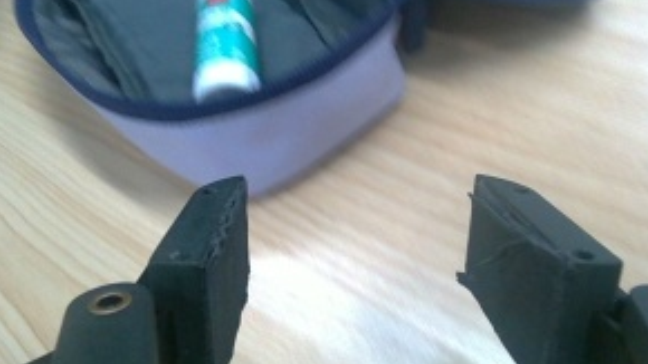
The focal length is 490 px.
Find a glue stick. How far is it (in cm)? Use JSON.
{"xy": [226, 54], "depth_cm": 18.7}
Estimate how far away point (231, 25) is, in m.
0.201
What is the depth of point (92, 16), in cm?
25.8
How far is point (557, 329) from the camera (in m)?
0.072
